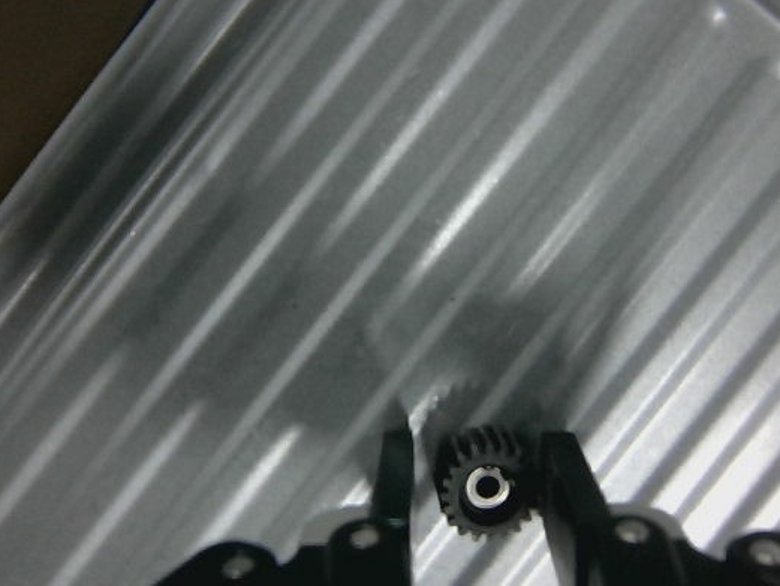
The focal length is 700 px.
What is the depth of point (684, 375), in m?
0.156
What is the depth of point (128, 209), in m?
0.149
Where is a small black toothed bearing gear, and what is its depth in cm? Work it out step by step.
Location: (481, 469)
Endpoints: (437, 487), (526, 475)
Size in pixels = sqrt((526 - 437)^2 + (487 - 475)^2) = 90 px
Real size: about 1.9 cm
Depth = focal length * real size / size in pixels = 700 * 1.9 / 90 = 14.8 cm
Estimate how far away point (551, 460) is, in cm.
14.4
